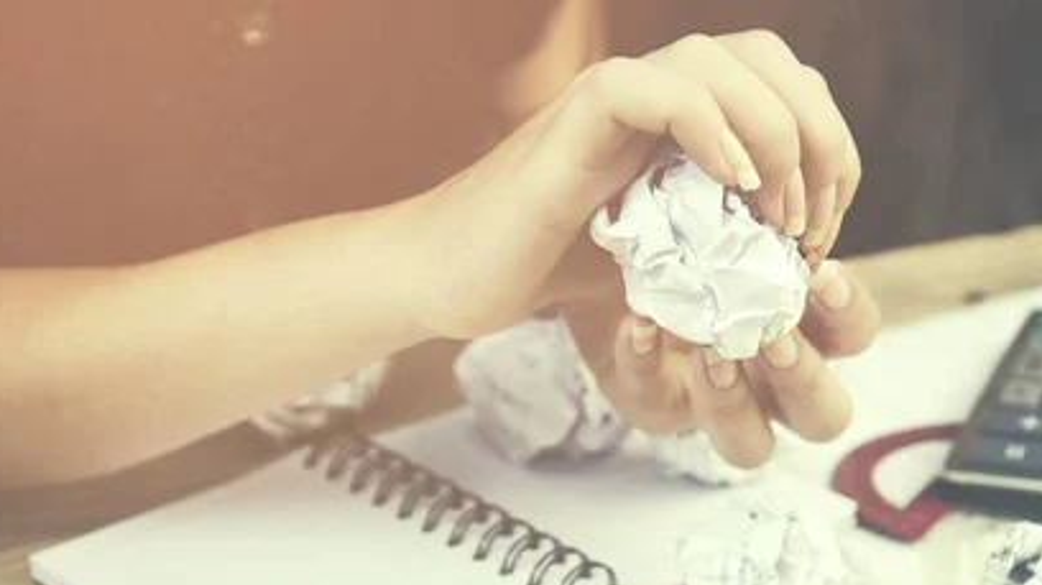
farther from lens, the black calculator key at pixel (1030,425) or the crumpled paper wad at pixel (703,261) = black calculator key
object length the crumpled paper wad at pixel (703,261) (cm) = 6.5
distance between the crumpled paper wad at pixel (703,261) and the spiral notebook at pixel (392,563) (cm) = 17.7
